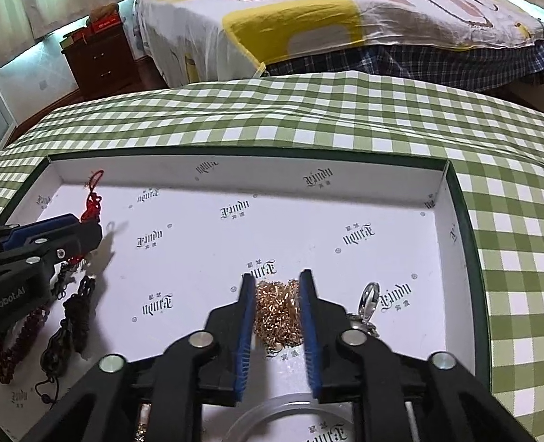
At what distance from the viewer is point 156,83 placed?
5.521 ft

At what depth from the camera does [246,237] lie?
0.171m

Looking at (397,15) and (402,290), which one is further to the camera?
(397,15)

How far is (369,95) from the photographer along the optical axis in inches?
11.68

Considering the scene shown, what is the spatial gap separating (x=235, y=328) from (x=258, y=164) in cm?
11.3

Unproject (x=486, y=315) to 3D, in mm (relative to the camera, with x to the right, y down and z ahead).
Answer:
(83, 38, 88)

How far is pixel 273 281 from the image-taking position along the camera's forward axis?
15.0 centimetres

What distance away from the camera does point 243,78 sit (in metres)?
0.360

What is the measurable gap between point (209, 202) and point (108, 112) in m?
0.253

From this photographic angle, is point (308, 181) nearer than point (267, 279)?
No

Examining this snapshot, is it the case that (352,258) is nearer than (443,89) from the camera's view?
Yes

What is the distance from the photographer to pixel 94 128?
0.302 m

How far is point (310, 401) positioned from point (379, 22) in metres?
0.509

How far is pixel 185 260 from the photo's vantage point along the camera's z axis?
0.544ft

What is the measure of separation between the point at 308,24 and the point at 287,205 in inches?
12.57

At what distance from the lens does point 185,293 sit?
152 mm

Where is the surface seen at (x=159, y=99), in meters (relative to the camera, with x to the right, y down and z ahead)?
(-0.140, -0.149, 0.324)

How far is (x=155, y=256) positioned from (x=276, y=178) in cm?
8.9

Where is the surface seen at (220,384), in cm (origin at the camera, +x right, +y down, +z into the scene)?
(-1.3, 4.0, 6.4)

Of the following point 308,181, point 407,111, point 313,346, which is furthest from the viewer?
point 407,111

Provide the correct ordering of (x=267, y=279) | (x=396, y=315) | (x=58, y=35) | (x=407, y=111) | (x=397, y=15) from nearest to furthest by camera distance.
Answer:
(x=396, y=315)
(x=267, y=279)
(x=407, y=111)
(x=397, y=15)
(x=58, y=35)

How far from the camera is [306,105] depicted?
28.9cm

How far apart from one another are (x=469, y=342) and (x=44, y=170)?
1.098ft
